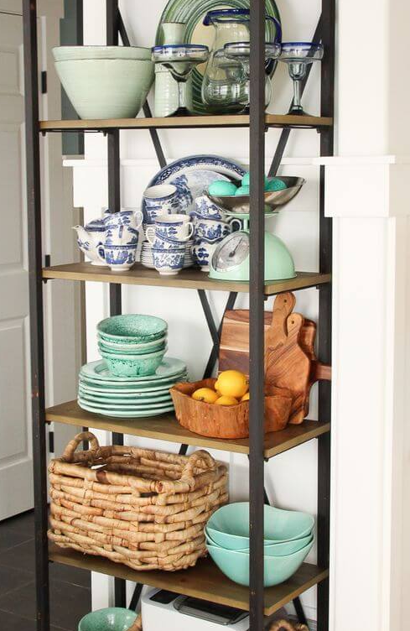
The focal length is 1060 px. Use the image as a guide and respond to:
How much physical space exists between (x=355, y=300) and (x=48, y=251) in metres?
2.27

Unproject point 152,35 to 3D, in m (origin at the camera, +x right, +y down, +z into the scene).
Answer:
(-0.14, -0.73, 2.81)

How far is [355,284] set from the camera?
92.8 inches

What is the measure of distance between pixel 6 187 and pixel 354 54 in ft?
7.31

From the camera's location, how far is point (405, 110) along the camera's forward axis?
234 centimetres

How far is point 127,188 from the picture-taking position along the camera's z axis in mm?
2923

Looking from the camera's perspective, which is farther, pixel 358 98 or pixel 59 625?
pixel 59 625

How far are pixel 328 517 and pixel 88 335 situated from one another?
2.82 ft

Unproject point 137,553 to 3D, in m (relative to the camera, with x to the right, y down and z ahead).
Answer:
(-0.16, 0.57, 2.54)

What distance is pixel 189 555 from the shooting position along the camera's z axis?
2.56 meters

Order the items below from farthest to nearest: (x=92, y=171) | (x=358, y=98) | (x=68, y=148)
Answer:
(x=68, y=148), (x=92, y=171), (x=358, y=98)

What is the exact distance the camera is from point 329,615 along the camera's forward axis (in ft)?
8.33

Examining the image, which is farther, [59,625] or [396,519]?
[59,625]

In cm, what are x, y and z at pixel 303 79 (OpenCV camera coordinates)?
(23, -55, 249)

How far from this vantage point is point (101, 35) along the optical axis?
113 inches

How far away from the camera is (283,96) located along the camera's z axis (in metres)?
2.64

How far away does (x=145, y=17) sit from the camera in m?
2.82

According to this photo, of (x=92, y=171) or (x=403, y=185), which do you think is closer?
(x=403, y=185)

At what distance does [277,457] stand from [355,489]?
37 cm

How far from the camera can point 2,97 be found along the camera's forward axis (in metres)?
4.19

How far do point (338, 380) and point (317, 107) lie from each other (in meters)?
0.68

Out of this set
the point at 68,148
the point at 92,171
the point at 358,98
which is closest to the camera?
the point at 358,98

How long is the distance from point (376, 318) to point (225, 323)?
1.52 ft
